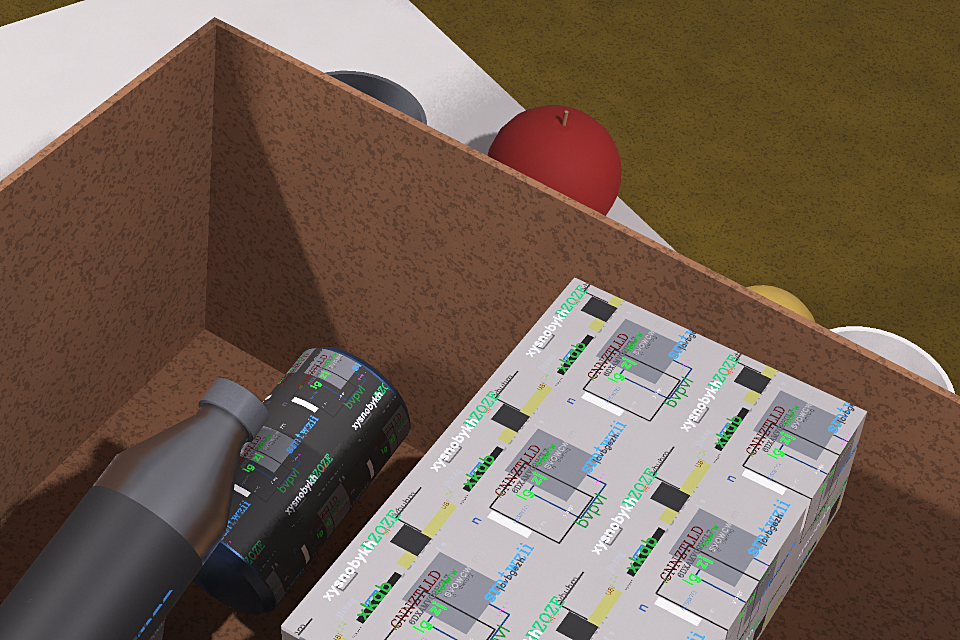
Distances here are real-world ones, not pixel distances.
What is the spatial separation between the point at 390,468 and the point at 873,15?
2.045 meters

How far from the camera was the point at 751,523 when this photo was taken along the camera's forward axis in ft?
2.333

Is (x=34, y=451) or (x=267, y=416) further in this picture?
(x=34, y=451)

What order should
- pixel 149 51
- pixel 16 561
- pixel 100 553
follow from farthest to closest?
1. pixel 149 51
2. pixel 16 561
3. pixel 100 553

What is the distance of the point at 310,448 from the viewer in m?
0.869

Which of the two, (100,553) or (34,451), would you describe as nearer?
(100,553)

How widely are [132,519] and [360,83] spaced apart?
398mm

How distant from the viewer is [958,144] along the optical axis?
2666mm

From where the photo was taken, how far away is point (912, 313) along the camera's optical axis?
241.0 centimetres

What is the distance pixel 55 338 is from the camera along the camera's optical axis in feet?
2.964

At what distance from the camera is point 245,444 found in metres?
0.873

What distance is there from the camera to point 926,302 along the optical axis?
2428 mm

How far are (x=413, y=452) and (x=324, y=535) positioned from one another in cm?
14.2

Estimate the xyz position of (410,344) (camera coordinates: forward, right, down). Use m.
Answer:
(0.961, -0.036, 0.013)

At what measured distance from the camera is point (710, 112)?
2640 millimetres

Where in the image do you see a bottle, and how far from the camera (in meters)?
(139, 530), 0.783 meters

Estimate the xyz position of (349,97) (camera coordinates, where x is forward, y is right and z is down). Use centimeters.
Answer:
(87.6, -6.2, -10.5)

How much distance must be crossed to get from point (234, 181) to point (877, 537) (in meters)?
0.370
